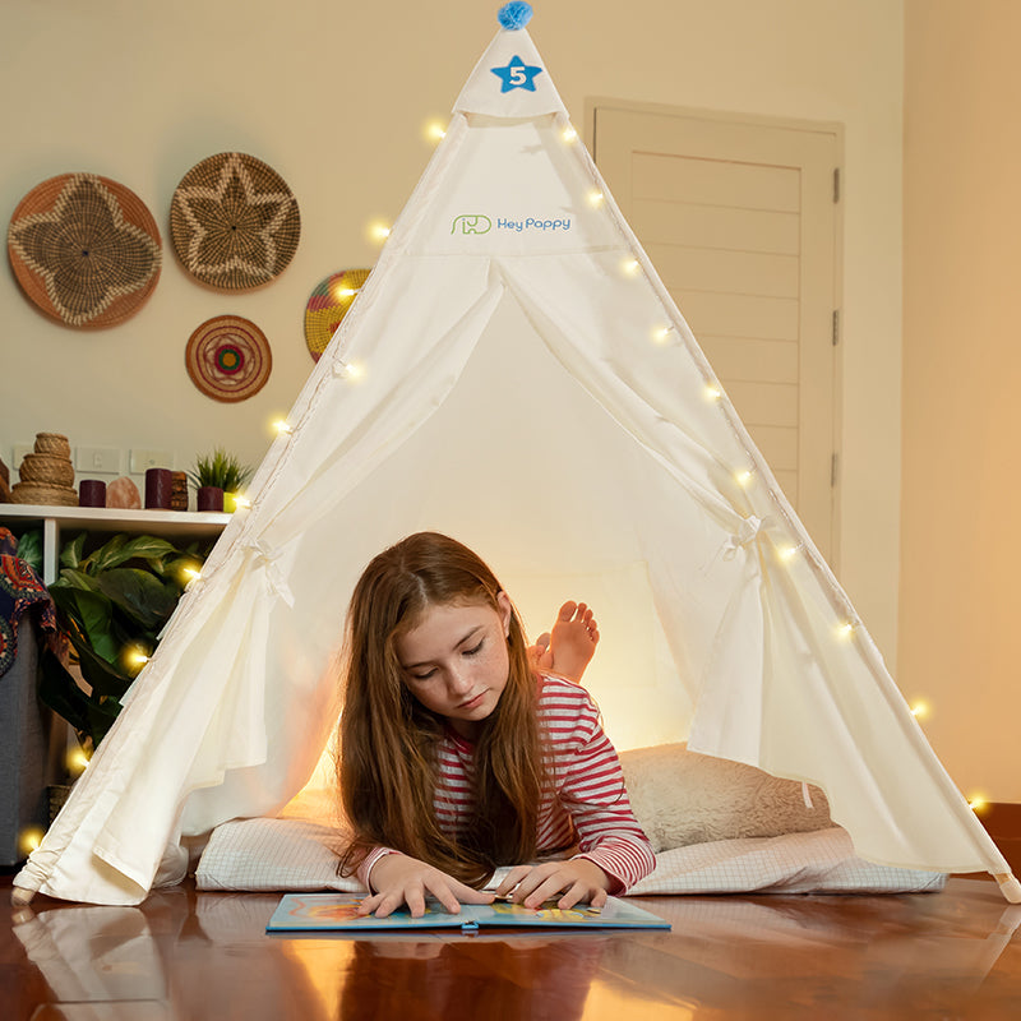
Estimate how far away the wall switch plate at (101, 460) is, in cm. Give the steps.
Endpoints: (74, 459), (122, 462)
Real size ≈ 13.3 cm
Size in pixels = sqrt((122 - 74)^2 + (462 - 459)^2) = 48 px
Focal length ≈ 1160 px
Distance = focal length * real size / size in pixels = 1160 * 13.3 / 48 = 321.4 cm
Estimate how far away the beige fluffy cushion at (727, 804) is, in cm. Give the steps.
Endpoints: (634, 813), (819, 789)
Real size ≈ 32.5 cm
Size in pixels = sqrt((819 - 634)^2 + (813 - 789)^2) = 187 px
Distance = focal length * real size / size in pixels = 1160 * 32.5 / 187 = 201.6 cm
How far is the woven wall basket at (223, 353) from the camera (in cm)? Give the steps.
Endpoints: (228, 315), (228, 403)
Real size ≈ 25.8 cm
Size in pixels = 403 - 315 = 88 px
Distance = focal length * real size / size in pixels = 1160 * 25.8 / 88 = 340.1 cm
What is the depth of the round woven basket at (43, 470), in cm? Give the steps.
Endpoints: (20, 467), (74, 472)
Real size ≈ 13.8 cm
Size in pixels = sqrt((74 - 20)^2 + (472 - 467)^2) = 54 px
Distance = focal length * real size / size in pixels = 1160 * 13.8 / 54 = 296.4 cm
